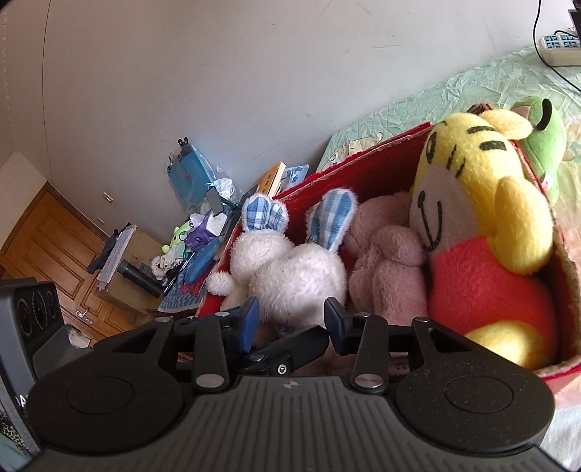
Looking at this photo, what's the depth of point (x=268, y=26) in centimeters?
48.6
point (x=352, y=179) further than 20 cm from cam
Yes.
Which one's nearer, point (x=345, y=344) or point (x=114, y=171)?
point (x=345, y=344)
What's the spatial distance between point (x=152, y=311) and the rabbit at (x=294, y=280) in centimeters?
103.6
